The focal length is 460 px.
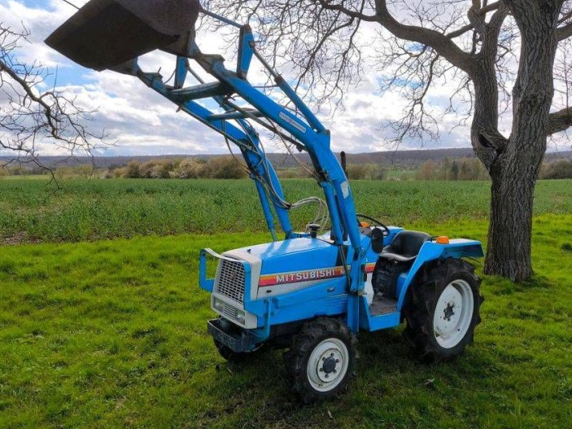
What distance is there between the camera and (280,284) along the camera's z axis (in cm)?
397

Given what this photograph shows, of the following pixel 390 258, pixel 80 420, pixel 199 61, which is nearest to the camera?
pixel 199 61

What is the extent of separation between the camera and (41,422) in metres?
3.87

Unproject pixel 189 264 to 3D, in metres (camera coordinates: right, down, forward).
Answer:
(-1.79, 0.93, 8.54)

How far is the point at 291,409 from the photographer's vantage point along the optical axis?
3886 mm

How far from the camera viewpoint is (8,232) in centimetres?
1142

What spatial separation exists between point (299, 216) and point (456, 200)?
31.0 ft

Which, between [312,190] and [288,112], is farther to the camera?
[312,190]

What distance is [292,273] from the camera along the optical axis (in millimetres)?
4029

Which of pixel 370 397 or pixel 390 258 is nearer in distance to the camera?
pixel 370 397

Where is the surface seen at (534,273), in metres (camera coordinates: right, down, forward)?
(4.30, 1.03, 7.89)

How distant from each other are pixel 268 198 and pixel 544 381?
3258 millimetres

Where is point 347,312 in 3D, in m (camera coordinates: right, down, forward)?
(0.58, 0.94, 4.39)

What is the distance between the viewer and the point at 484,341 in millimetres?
5366

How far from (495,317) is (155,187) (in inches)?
924

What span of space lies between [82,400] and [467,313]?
398cm

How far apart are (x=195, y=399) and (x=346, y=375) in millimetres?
1364

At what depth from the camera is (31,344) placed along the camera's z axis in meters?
5.37

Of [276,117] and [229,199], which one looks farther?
[229,199]

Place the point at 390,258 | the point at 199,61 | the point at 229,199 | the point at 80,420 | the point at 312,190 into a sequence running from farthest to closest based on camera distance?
the point at 312,190, the point at 229,199, the point at 390,258, the point at 80,420, the point at 199,61

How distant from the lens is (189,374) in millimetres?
4626

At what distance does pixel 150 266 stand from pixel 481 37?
7550 millimetres

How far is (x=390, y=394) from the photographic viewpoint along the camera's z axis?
416 centimetres
